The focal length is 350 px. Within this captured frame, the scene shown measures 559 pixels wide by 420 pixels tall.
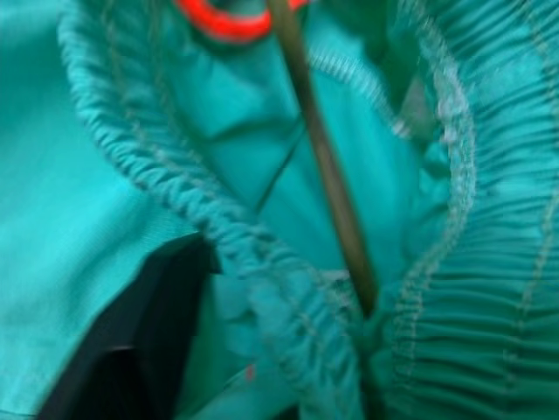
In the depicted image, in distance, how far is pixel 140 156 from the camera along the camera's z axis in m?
0.07

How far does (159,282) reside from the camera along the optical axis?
70 mm

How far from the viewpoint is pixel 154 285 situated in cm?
6.9

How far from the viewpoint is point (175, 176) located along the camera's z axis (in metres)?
0.07

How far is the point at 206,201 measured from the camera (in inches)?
2.87

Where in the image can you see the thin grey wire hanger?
(324,166)
